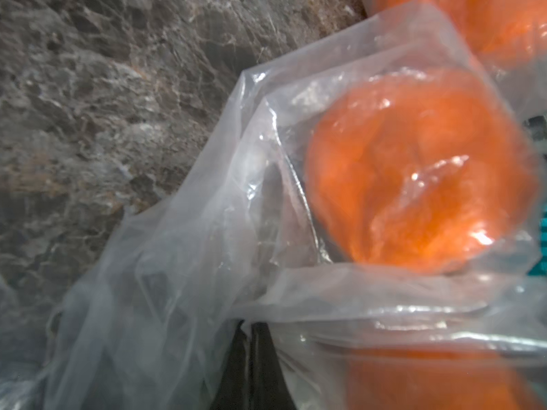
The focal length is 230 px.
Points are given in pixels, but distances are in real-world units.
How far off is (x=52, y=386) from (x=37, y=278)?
31 millimetres

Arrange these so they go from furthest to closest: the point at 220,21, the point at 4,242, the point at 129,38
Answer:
the point at 220,21 > the point at 129,38 > the point at 4,242

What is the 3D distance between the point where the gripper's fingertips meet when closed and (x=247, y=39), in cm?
12.8

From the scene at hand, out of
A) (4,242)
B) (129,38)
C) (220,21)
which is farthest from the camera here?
(220,21)

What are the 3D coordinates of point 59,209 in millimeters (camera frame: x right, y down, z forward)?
(-71, 1, 69)

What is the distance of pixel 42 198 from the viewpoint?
0.067 meters

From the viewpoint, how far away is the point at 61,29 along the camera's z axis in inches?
2.86

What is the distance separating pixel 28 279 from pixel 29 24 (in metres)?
0.080

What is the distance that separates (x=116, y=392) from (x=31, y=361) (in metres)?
0.027

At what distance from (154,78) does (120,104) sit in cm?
1.8

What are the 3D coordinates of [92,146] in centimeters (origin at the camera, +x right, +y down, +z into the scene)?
(-6.5, -2.0, 7.5)

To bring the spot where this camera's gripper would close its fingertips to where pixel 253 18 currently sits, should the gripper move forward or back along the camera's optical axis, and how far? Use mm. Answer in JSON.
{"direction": "forward", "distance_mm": 22}

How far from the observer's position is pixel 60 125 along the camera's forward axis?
0.071 metres

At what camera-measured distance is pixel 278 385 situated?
0.063 m

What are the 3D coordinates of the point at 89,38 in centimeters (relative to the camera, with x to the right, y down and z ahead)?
(-6.9, -5.9, 7.7)

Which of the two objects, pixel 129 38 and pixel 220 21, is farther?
pixel 220 21

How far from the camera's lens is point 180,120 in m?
0.093

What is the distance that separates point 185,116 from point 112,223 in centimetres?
4.9

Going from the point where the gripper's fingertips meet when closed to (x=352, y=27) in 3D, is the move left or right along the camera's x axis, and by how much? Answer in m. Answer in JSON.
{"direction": "right", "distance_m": 0.061}

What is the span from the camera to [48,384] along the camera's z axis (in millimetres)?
64

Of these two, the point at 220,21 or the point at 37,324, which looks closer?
the point at 37,324

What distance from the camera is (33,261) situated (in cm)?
6.4

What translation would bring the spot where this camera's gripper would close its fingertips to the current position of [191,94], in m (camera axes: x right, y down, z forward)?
(-0.025, -0.094, 0.000)

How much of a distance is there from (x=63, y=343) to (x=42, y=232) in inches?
1.33

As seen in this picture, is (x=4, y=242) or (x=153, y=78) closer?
(x=4, y=242)

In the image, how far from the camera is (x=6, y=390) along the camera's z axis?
0.059 metres

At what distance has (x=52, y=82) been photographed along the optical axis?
0.230 feet
